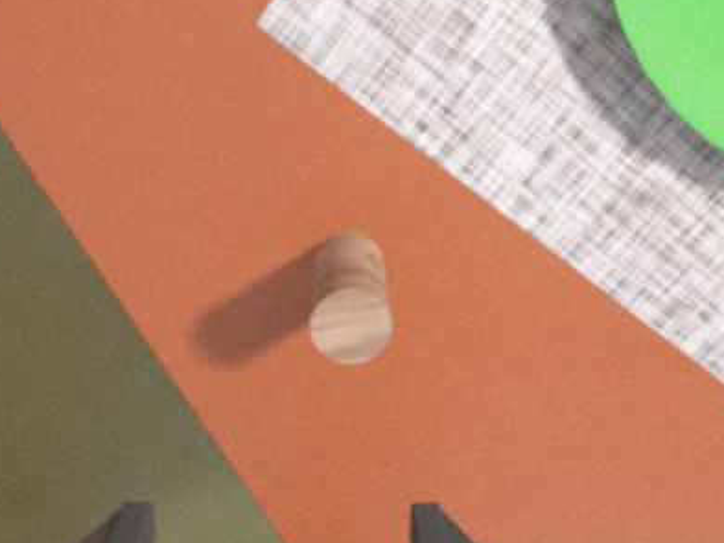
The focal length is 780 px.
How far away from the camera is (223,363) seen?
0.354m

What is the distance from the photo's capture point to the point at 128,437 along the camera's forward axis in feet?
4.260

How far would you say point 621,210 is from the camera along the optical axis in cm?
33.3

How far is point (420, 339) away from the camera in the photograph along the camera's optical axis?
352mm

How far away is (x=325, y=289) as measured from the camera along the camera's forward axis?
27.9 centimetres

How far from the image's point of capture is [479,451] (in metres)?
0.374

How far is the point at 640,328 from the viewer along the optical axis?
35.3 cm

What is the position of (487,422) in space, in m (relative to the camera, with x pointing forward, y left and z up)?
(0.368, -0.059, -0.071)

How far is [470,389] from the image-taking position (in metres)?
0.362
